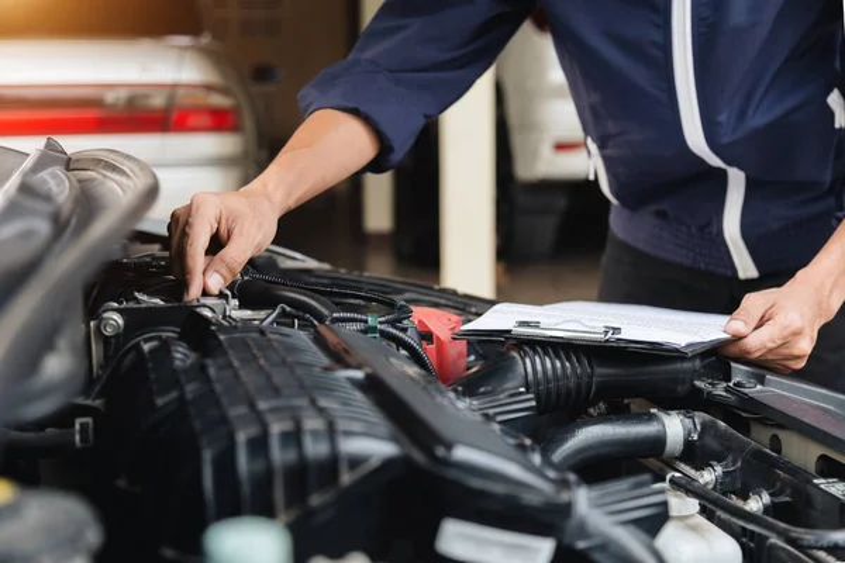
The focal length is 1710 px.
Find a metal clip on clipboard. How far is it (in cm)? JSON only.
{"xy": [566, 331], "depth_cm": 145.7}
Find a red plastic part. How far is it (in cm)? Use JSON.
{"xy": [442, 342], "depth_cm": 148.7}
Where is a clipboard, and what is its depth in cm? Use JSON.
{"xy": [603, 330], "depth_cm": 145.9}
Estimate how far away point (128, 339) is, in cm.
132.0
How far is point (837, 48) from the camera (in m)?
1.683
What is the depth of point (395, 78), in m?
1.795
